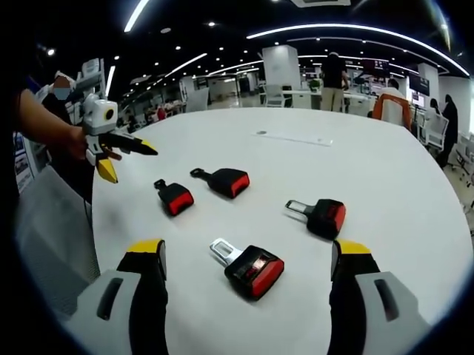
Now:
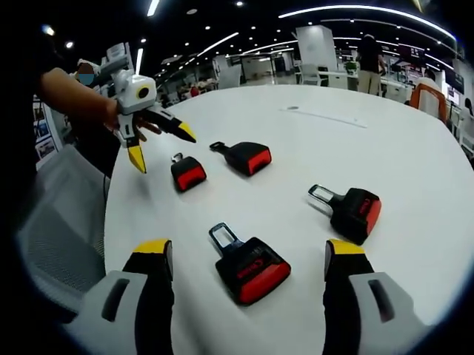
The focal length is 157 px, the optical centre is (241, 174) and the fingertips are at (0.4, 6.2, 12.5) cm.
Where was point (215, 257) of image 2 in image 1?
[219, 267]
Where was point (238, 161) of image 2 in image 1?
[221, 186]
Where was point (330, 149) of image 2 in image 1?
[299, 169]
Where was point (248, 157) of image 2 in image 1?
[231, 181]
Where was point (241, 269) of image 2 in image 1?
[247, 269]
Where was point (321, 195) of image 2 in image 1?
[296, 208]
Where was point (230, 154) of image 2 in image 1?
[213, 179]
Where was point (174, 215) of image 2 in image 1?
[170, 237]
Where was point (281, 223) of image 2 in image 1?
[267, 233]
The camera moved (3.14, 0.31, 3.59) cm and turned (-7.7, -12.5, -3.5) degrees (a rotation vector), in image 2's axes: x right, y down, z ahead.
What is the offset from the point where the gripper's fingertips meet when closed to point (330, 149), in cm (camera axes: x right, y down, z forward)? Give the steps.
In image 1: (299, 169)
Lens distortion: too large to triangulate
Estimated depth ≈ 26.0 cm
Right of the camera ≈ 16.9 cm
Down from the camera ≈ -4.7 cm
Offset = (right, down, depth) - fingertips = (16.9, -4.7, 26.0) - (0.4, 6.2, 12.5) = (16.5, -10.9, 13.5) cm
Would closing now pinch that exact spot? no
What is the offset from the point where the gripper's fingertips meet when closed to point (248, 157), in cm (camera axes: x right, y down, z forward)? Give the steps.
In image 1: (231, 181)
Lens distortion: small
Without the rotation = (231, 181) rotated by (7.7, 12.5, 3.5) degrees = (266, 160)
Disparity in x = 266 - 248 = 18 px
Pixels from centre = 266 - 241 = 25 px
Depth = (focal length · move right - pixels from centre · move ahead) / disparity = (157 · 3.14 - 25 · 3.59) / 18 = (492.98 - 89.75) / 18 = 403.23 / 18 = 22.4 cm
Right of the camera = (x - centre x) · depth / focal length = (248 - 241) · 22.4 / 157 = 1.0 cm
Down from the camera = (y - centre y) · depth / focal length = (157 - 174) · 22.4 / 157 = -2.4 cm
Offset = (right, down, depth) - fingertips = (1.0, -2.4, 22.4) - (0.4, 6.2, 12.5) = (0.6, -8.6, 9.9) cm
Would closing now pinch that exact spot? no
